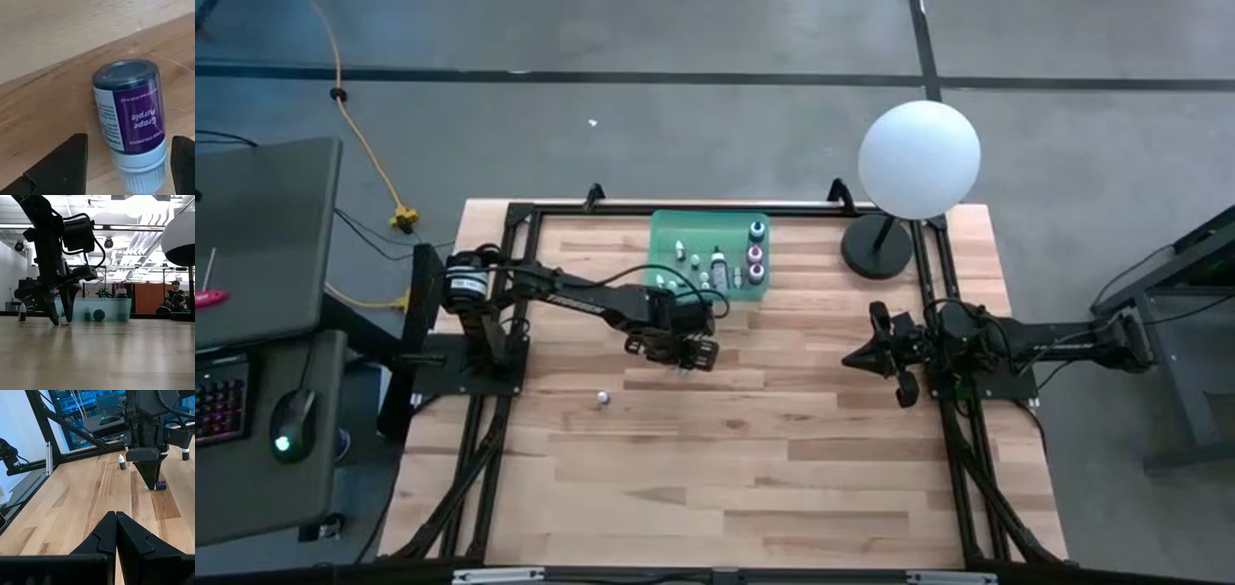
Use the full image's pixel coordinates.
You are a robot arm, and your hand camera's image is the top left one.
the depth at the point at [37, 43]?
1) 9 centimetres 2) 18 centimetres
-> 1)
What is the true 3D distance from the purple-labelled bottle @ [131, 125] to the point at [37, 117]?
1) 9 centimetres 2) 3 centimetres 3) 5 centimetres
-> 2)
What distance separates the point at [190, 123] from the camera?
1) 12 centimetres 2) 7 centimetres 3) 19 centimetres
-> 1)
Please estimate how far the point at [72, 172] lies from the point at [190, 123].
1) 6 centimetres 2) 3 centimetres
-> 1)
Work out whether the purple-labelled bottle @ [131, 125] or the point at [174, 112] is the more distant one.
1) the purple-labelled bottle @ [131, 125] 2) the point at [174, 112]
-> 2)
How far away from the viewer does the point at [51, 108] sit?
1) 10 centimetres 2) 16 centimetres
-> 1)
